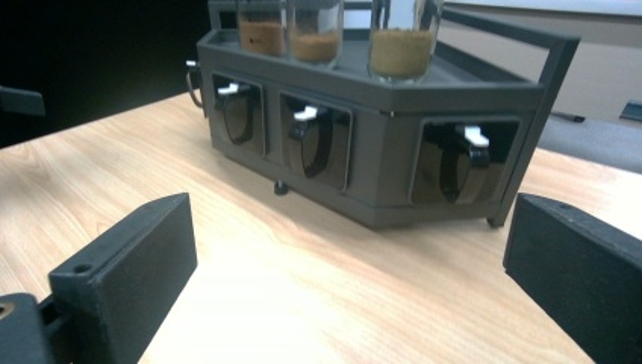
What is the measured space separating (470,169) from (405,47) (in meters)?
0.116

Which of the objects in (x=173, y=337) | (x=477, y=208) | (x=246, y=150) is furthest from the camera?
(x=246, y=150)

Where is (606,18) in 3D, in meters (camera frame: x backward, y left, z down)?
(-1.179, -1.028, -0.586)

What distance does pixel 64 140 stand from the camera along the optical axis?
0.509m

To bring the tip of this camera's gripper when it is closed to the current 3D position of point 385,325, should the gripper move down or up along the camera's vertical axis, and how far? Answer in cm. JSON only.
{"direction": "down", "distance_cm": 10.2}

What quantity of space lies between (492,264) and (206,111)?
0.373 m

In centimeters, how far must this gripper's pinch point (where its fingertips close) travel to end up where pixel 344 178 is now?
20.1

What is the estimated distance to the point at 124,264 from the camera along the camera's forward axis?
65 millimetres

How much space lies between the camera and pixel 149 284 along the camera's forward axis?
73 mm

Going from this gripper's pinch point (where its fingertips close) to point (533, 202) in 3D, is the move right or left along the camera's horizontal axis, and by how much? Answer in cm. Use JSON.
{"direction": "right", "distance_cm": 4.6}

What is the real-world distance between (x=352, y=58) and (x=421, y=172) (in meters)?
0.202

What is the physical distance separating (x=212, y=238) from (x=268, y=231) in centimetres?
5.5

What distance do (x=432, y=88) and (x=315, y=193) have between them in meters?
0.160

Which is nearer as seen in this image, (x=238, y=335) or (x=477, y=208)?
(x=238, y=335)

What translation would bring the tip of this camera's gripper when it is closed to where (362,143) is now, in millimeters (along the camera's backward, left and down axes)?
(-172, -27, -40)

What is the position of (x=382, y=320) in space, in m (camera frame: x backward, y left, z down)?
(-0.251, -0.047, 0.106)

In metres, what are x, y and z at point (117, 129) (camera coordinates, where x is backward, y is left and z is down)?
(-0.541, 0.336, -0.086)

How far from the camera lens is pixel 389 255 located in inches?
12.08

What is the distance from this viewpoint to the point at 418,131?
10.48 inches

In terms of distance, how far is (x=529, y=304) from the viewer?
0.267 meters

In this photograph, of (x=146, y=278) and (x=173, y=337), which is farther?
(x=173, y=337)

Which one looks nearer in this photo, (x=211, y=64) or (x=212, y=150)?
(x=211, y=64)

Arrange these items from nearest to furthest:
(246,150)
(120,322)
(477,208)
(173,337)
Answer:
(120,322) < (173,337) < (477,208) < (246,150)

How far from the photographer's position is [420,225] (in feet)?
1.140

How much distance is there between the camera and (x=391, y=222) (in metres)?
0.320

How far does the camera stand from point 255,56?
0.327m

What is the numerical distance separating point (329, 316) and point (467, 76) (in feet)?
0.912
